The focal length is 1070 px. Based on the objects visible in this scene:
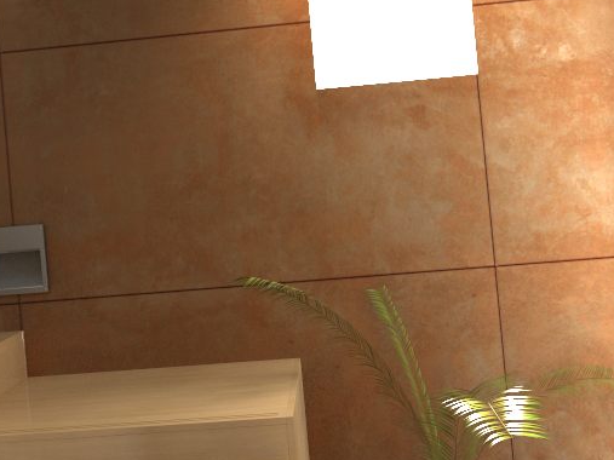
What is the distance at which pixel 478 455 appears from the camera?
379 centimetres

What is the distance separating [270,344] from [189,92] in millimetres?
1000

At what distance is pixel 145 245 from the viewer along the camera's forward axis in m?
4.07

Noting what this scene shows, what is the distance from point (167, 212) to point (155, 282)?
0.89ft

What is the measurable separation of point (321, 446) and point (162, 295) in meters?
0.82

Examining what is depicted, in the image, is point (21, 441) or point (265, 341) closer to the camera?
point (21, 441)

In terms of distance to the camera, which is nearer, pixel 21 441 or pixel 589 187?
pixel 21 441

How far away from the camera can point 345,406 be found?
13.4ft

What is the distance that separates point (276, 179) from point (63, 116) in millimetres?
856

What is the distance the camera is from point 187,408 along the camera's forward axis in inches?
130

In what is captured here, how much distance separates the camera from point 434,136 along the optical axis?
4.04 metres

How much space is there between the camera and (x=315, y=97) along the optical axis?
404 cm

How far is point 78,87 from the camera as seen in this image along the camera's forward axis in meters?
4.05

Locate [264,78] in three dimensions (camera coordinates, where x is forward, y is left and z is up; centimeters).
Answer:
(403, 16, 57)

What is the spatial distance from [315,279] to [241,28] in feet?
3.24

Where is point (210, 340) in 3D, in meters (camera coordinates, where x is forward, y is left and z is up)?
(4.09, 0.37, -0.42)

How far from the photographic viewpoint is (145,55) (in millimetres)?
4036

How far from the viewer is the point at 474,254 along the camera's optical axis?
160 inches

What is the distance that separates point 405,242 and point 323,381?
1.98ft

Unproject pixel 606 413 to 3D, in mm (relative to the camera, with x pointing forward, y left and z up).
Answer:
(4077, -1084, -663)

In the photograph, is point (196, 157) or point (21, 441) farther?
point (196, 157)
